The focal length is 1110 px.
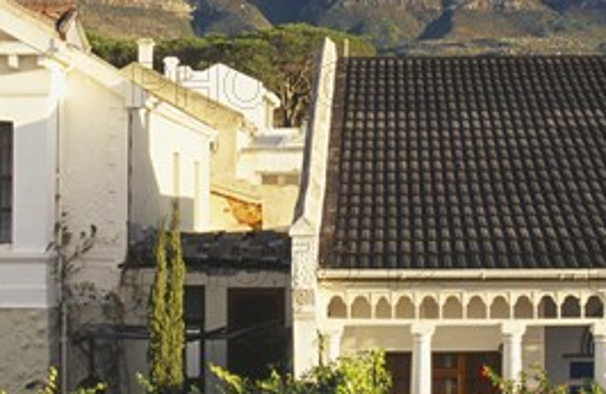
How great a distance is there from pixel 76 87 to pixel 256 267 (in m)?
4.05

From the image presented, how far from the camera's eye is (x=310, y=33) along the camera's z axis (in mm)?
61427

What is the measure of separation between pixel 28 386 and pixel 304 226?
5.73m

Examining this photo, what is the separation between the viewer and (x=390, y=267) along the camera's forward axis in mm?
13765

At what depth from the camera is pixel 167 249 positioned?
16.1 meters

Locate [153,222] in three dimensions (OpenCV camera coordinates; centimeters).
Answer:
(-262, 43, 1970)

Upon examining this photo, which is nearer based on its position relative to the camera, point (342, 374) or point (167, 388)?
point (342, 374)

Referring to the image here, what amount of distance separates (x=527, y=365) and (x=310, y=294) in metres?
4.01

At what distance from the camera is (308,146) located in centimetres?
1563

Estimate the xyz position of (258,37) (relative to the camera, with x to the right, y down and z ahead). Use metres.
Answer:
(-2.43, -8.76, 60.58)

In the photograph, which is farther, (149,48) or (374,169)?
(149,48)

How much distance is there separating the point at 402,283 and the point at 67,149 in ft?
21.1

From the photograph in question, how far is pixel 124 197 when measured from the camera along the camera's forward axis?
17.5 meters

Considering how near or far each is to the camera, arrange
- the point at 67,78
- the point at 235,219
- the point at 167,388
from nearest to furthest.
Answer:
the point at 167,388, the point at 67,78, the point at 235,219

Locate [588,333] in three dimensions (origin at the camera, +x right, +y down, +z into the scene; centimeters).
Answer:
(413, 197, 1592)

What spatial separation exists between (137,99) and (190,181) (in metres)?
5.50

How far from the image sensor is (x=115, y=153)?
1751 cm

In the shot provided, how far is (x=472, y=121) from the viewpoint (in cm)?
1728

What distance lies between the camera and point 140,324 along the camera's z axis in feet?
58.1

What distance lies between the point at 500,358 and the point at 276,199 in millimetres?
12831

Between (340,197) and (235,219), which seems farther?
(235,219)

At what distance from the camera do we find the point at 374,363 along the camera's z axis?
12830 millimetres

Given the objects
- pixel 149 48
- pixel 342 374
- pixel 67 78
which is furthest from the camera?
pixel 149 48
